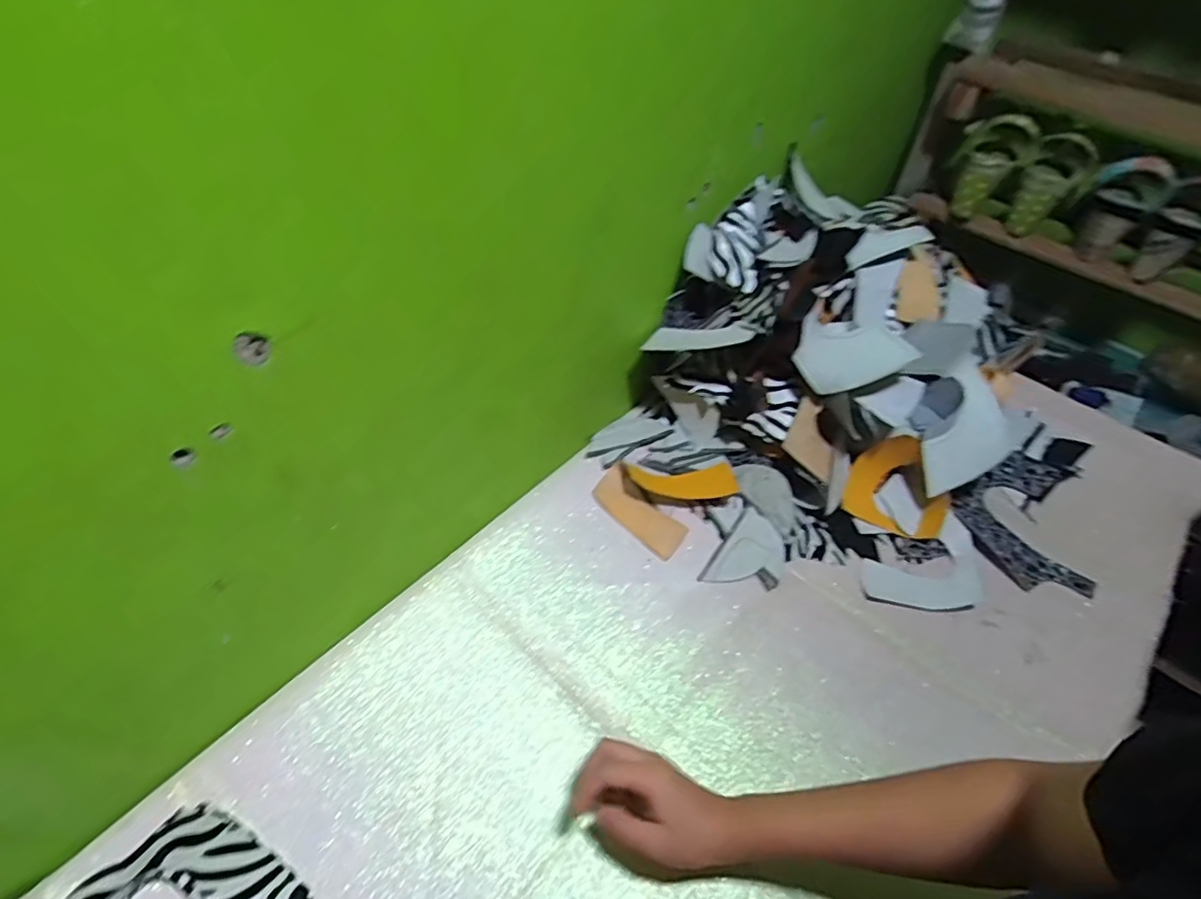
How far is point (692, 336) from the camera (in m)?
0.664
